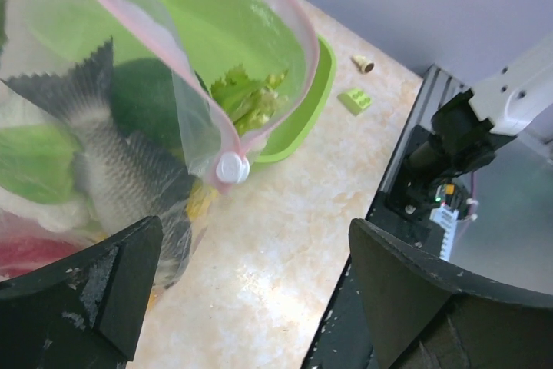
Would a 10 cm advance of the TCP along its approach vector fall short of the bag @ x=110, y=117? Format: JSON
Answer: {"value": false}
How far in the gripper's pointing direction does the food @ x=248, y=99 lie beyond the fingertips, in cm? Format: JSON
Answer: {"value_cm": 11.1}
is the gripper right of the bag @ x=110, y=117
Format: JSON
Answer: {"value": true}
